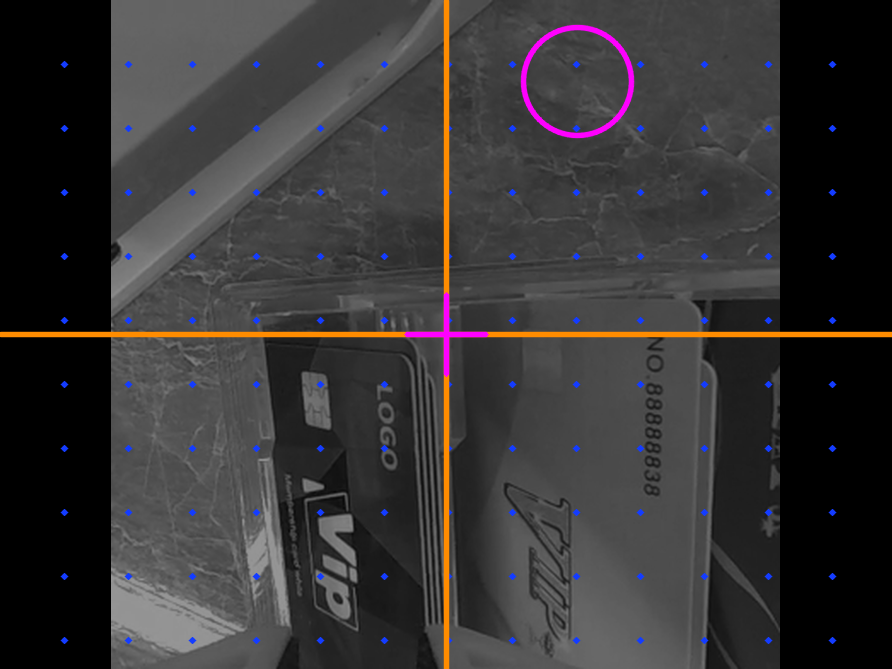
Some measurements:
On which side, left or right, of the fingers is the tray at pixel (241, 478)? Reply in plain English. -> Relative to my fingers, the tray at pixel (241, 478) is on my left.
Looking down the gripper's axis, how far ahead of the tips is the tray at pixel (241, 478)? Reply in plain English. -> The remaining forward travel before the fingers are even with the tray at pixel (241, 478) is 0.072 m.
